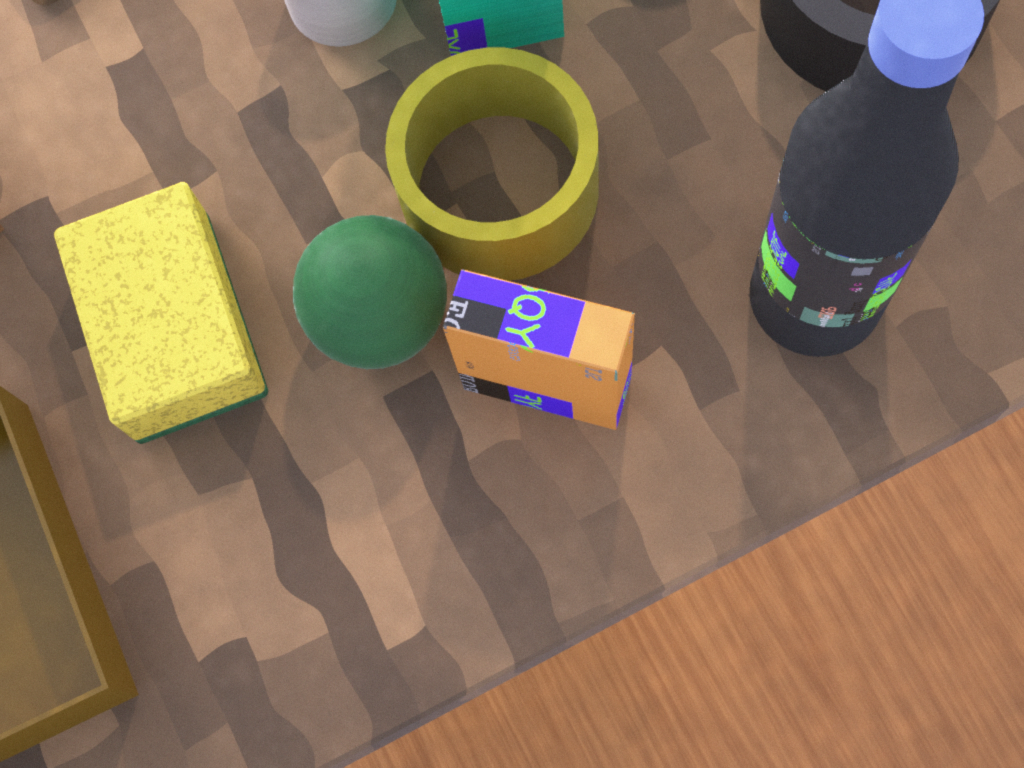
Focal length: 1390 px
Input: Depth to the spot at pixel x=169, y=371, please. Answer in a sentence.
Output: The estimated depth of the spot at pixel x=169, y=371 from the camera is 23.4 inches.
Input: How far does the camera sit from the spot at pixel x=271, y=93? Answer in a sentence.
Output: Measured from the camera, the spot at pixel x=271, y=93 is 26.5 inches away.
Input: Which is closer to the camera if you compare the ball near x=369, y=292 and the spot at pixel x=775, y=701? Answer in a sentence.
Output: Of the ball near x=369, y=292 and the spot at pixel x=775, y=701, nearest the camera position is the ball near x=369, y=292.
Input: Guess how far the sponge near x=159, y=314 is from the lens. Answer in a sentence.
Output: Seen from the camera, the sponge near x=159, y=314 lies at a depth of 23.7 inches.
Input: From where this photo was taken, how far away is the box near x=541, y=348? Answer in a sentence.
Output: From the look of it, the box near x=541, y=348 is 21.0 inches from the camera.
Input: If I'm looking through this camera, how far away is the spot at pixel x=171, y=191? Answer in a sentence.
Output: From the lens, the spot at pixel x=171, y=191 is about 24.4 inches away.
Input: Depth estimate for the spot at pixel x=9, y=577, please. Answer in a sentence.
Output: From where the picture was taken, the spot at pixel x=9, y=577 is about 23.9 inches away.
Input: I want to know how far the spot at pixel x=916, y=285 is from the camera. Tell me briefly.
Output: The depth of the spot at pixel x=916, y=285 is 24.5 inches.
